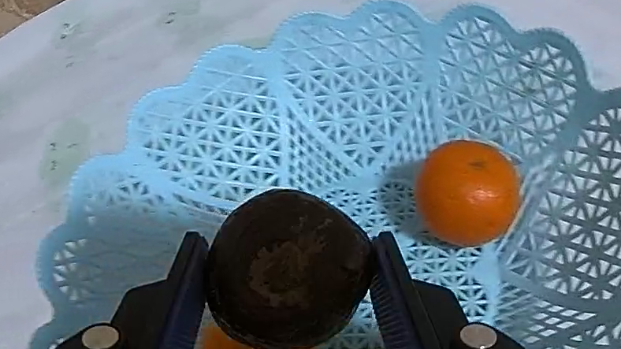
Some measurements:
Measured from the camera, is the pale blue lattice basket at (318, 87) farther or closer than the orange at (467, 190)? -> farther
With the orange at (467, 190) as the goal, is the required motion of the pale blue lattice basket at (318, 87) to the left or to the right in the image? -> right
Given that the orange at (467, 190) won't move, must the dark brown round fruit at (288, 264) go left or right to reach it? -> right
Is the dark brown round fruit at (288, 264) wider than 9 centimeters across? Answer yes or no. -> no
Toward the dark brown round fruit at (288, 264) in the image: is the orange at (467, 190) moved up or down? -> down
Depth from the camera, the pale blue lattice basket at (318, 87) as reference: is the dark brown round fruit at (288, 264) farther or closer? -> closer
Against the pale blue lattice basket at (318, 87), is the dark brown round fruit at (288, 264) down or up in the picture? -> down
